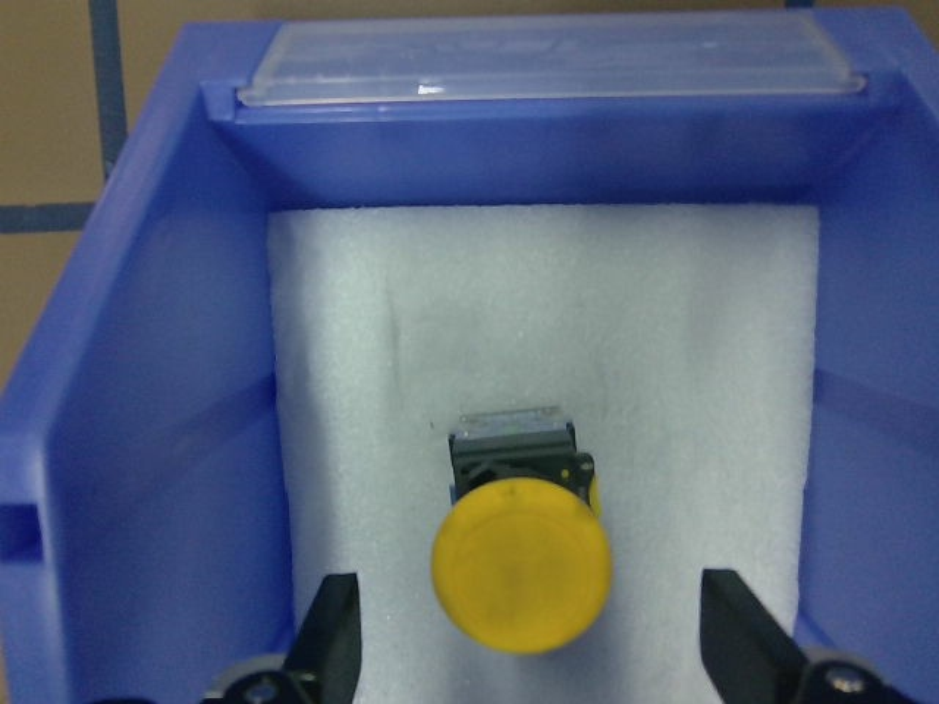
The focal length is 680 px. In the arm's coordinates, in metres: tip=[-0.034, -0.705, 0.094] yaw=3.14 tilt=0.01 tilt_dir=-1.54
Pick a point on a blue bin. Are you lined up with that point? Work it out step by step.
Blue bin: pixel (144, 536)
Where the gripper would land: (526, 598)
Error right in the image: about -0.080 m
Error up in the image: about 0.023 m
Image right, in the arm's axes = (cos(yaw), sin(yaw)) = (cos(3.14), sin(3.14)) = (-1.000, 0.002)
Image up, in the arm's axes = (-sin(yaw), cos(yaw)) = (-0.002, -1.000)
Move = error right * image right + error up * image up = -0.080 * (-1.000, 0.002) + 0.023 * (-0.002, -1.000) = (0.080, -0.023) m
Goal = tip + move = (-0.034, -0.705) + (0.080, -0.023) = (0.046, -0.728) m
Distance to move = sqrt(0.080^2 + (-0.023)^2) = 0.083 m
Lined up (within 0.02 m)? 0.083 >= 0.02, so no
